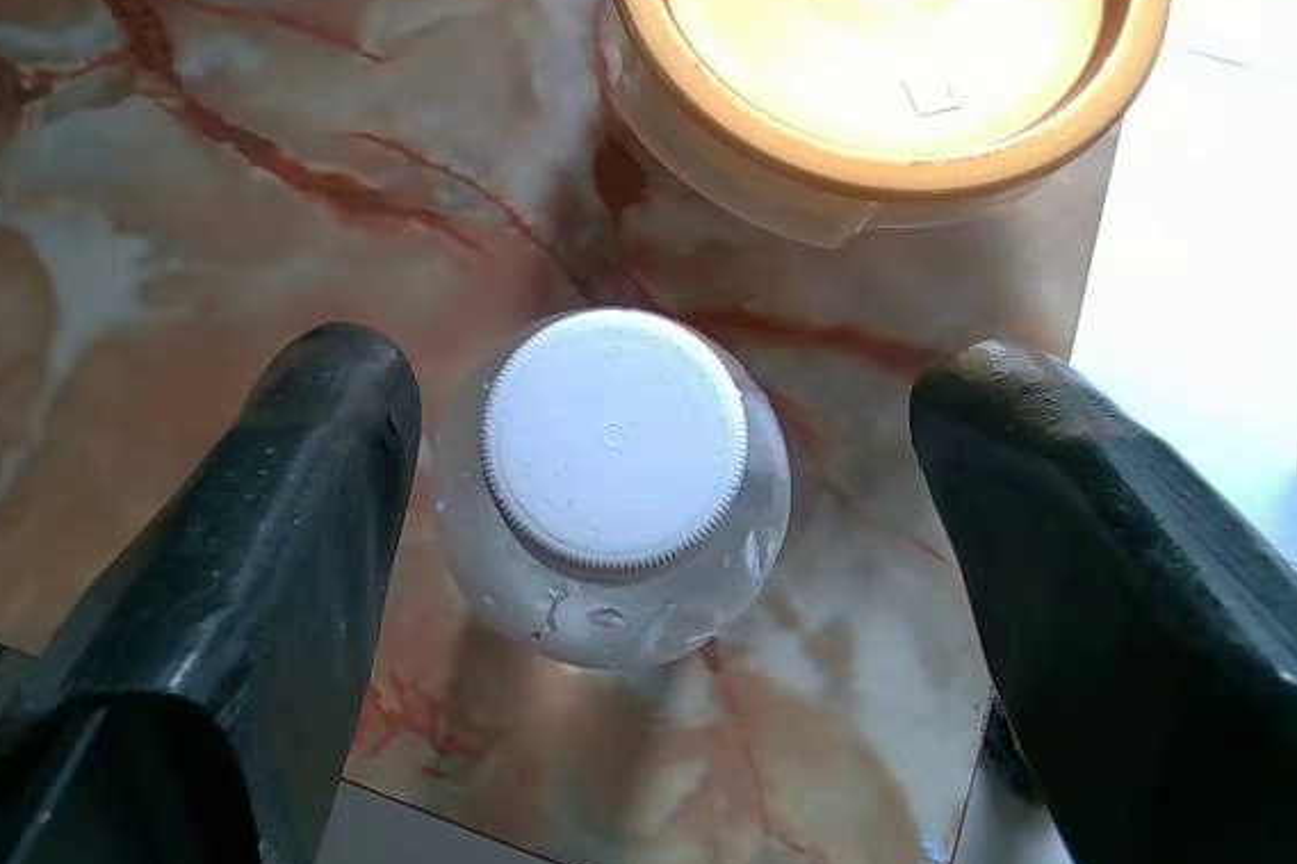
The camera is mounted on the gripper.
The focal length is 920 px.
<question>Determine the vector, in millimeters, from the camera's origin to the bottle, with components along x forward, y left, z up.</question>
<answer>(97, 0, -14)</answer>
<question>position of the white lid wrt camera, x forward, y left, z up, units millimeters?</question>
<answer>(98, 0, -8)</answer>
